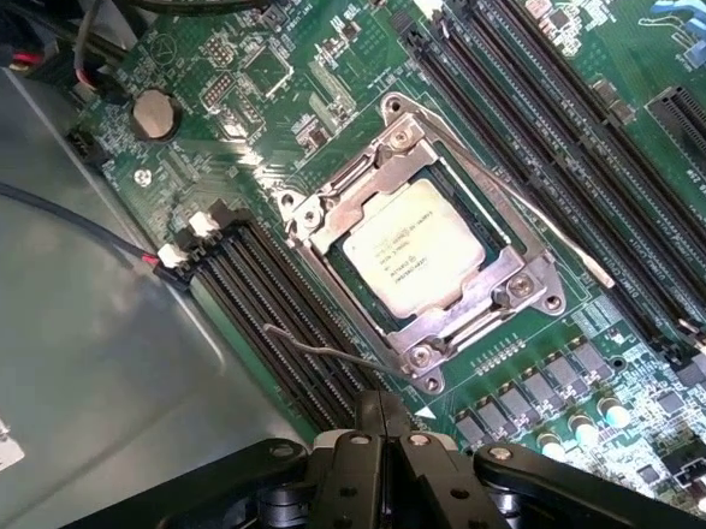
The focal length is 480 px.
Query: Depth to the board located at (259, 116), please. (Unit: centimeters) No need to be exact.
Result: 19cm.
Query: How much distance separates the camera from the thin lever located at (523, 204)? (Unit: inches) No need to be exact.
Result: It's about 7in away.
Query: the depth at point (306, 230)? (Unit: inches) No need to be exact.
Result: That's 8in.
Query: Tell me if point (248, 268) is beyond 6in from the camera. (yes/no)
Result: Yes
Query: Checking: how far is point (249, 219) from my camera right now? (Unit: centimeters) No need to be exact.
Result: About 19cm from the camera.
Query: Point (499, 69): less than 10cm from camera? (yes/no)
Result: No
